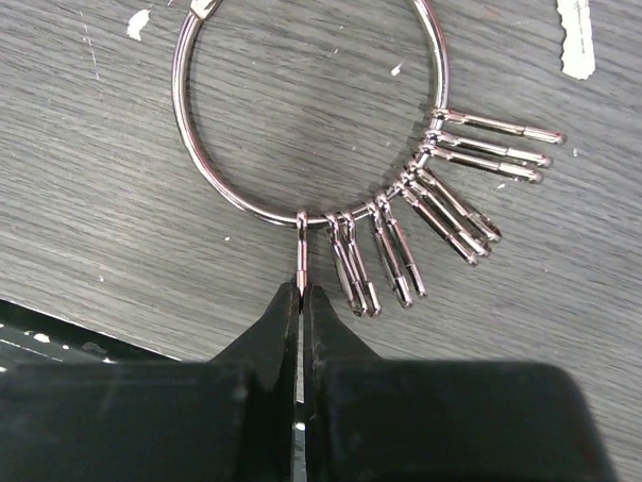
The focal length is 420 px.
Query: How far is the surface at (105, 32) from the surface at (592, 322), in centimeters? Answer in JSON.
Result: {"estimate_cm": 18.9}
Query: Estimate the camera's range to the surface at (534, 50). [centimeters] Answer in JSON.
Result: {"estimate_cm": 12.1}
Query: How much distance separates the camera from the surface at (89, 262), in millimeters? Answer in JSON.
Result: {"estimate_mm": 153}
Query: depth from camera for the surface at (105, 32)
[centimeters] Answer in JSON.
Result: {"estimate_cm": 12.6}
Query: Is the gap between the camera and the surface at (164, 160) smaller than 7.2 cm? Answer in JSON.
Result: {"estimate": false}
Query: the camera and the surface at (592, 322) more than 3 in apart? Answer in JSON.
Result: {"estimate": true}
